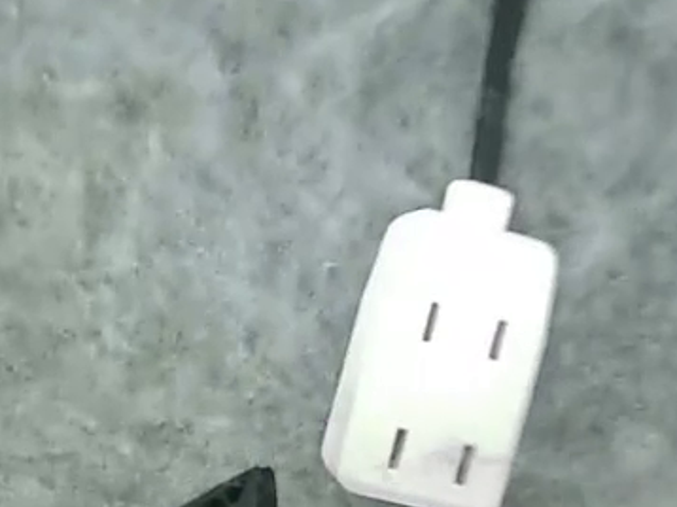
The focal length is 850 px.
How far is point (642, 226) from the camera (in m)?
0.165
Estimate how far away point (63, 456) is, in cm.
15.6
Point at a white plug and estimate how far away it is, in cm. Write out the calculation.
Location: (433, 394)
Edge pixels: (403, 504), (490, 187)
Size in the image = √((490 − 403)² + (504 − 187)²) = 329 px
Real size ≈ 5.7 cm
Distance from the camera = focal length × real size / size in the image = 850 × 5.7 / 329 = 14.7 cm
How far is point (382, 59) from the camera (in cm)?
15.2
